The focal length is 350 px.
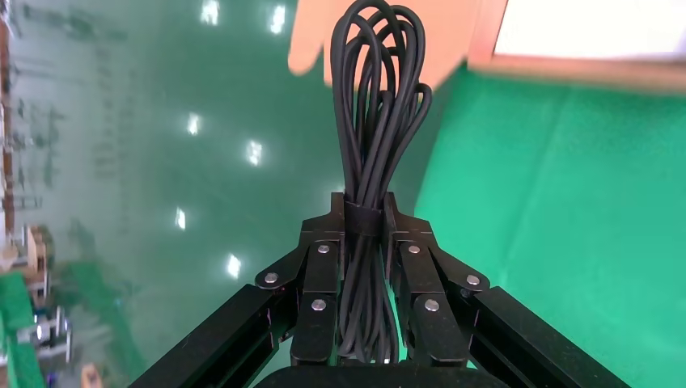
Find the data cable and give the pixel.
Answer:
(374, 122)

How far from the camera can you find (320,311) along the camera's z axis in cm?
9.2

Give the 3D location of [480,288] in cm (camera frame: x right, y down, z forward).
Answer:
(4.1, 2.7, 10.5)

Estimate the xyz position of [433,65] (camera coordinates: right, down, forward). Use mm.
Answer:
(99, -147, 390)

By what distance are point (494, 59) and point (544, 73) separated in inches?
1.95

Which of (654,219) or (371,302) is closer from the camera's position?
(371,302)

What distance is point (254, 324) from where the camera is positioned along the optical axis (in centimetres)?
9.4

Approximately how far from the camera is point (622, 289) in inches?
11.88

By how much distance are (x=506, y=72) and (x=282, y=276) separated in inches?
13.05

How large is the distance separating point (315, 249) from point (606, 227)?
0.991 ft

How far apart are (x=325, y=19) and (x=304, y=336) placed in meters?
0.493

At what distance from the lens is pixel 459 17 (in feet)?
1.199

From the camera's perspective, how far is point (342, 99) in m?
0.152

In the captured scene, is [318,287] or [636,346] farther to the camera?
[636,346]

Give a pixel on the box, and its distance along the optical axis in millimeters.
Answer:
(566, 49), 310 millimeters

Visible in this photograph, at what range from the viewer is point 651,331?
0.291 m

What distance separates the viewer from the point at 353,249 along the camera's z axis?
15.8 centimetres

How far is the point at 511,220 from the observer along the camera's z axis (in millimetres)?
355

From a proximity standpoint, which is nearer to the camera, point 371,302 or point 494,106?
point 371,302
